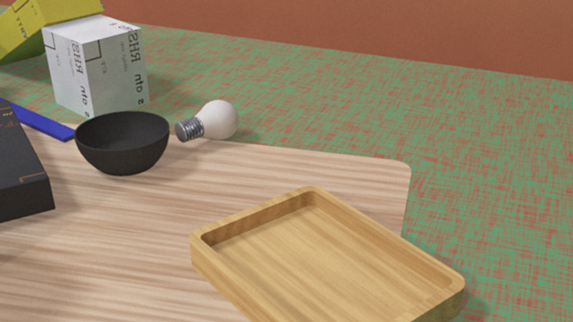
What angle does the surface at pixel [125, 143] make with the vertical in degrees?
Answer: 89
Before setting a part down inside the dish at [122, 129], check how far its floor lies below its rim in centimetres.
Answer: 1.7
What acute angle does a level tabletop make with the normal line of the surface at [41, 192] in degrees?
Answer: 0
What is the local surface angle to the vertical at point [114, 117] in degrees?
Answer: 7
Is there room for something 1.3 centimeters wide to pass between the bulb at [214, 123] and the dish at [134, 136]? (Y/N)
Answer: N
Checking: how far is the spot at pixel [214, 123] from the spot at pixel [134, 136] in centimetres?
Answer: 5.4
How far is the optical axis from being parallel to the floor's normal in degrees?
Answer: 62
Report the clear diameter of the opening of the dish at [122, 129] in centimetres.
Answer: 5.4
